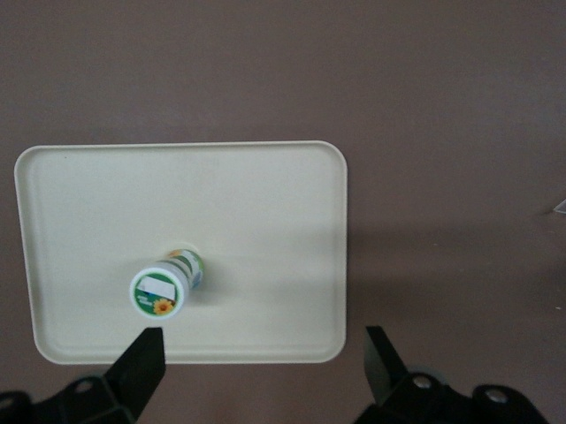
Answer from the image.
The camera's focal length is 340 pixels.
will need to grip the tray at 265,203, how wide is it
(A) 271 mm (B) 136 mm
(A)
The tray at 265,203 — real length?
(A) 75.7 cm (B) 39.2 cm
(B)
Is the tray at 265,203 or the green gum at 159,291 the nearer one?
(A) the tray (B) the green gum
(B)
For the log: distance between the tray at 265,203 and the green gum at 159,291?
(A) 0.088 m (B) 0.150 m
(B)
